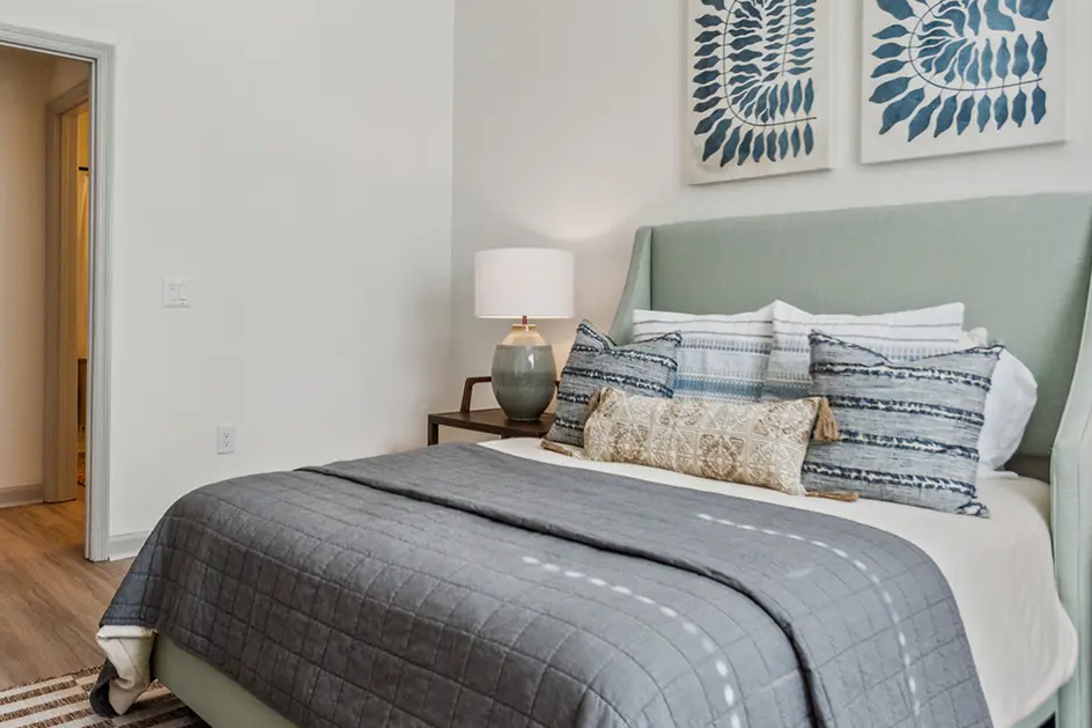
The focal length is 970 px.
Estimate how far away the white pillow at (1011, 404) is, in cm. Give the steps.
Edge pixels: (1015, 355), (983, 475)
Physical size ~ 32.4 cm
Size in the image = sqrt((1015 - 983)**2 + (475 - 355)**2) = 124 px
Depth = focal length * physical size / size in the image = 970 * 32.4 / 124 = 253.5 cm
